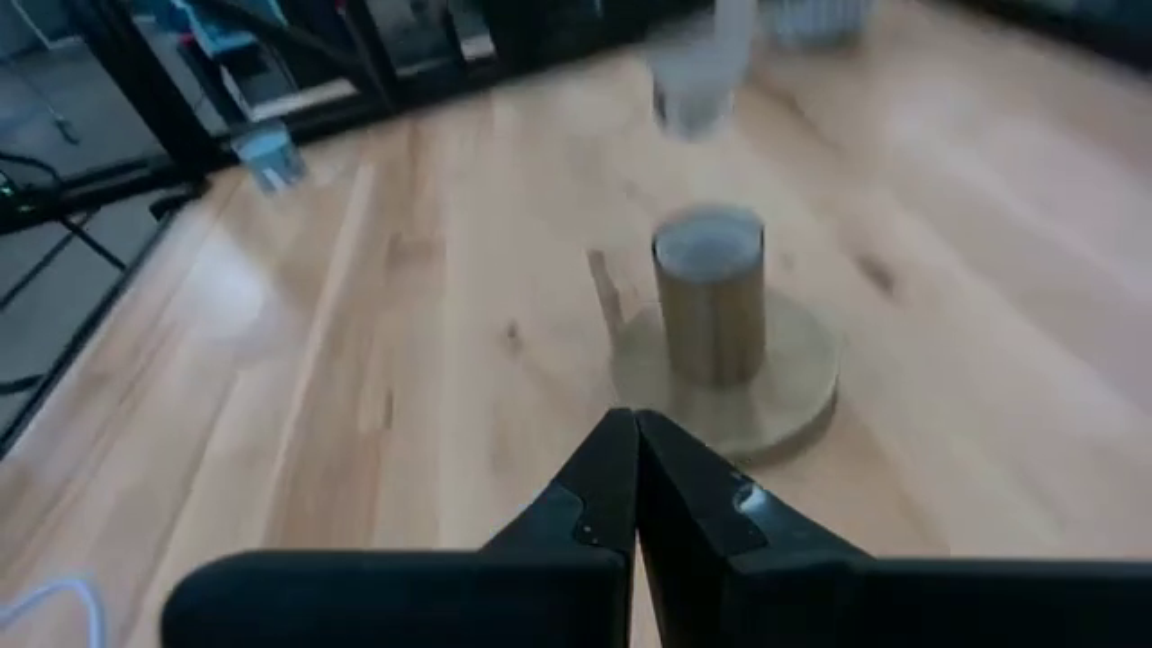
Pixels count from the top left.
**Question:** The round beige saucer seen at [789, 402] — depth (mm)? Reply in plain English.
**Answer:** The depth is 236 millimeters.

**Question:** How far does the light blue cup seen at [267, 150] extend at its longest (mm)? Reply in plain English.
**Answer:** Around 61 millimeters, longest side.

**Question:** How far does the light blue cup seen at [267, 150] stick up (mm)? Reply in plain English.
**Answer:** Its top is 39 millimeters up.

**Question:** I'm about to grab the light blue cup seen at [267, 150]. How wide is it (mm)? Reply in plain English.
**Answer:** Something like 43 millimeters.

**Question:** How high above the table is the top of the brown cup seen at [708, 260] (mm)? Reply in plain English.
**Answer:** Its top is 74 millimeters up.

